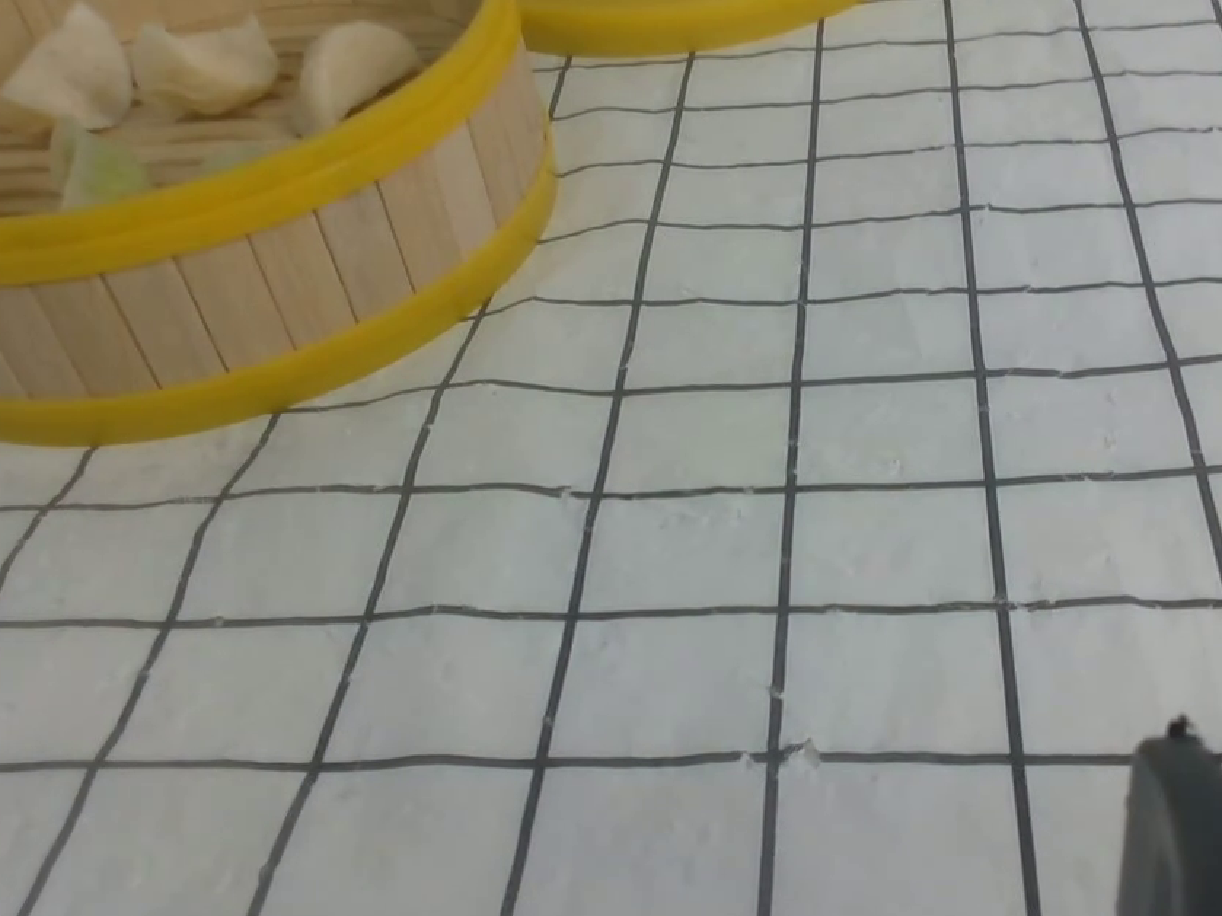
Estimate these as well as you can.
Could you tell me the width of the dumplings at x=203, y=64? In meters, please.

0.027

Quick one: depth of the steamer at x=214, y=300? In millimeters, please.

353

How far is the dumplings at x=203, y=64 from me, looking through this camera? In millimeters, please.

440

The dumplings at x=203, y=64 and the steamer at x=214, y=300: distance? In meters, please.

0.132

